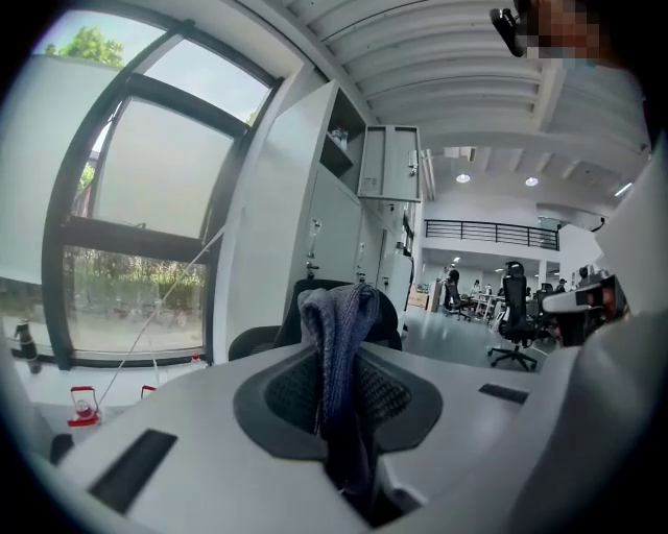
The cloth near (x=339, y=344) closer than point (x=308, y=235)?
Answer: Yes.
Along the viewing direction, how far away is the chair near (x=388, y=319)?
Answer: About 45.3 centimetres.
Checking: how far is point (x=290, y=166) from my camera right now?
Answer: About 45.9 centimetres.
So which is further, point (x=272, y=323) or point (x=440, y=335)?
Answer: Point (x=440, y=335).
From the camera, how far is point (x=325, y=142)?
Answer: About 54.4 centimetres.
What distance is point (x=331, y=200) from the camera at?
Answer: About 48.6 centimetres.
